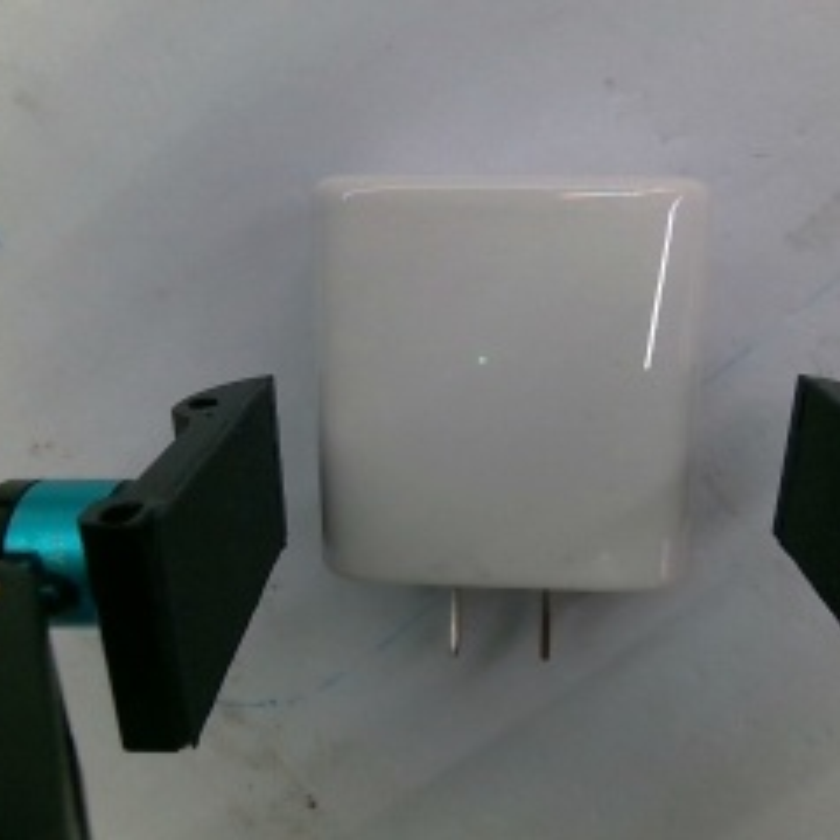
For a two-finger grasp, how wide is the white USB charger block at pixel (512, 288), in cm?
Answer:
4.6 centimeters
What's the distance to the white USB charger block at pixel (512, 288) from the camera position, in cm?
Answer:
9.2 centimeters
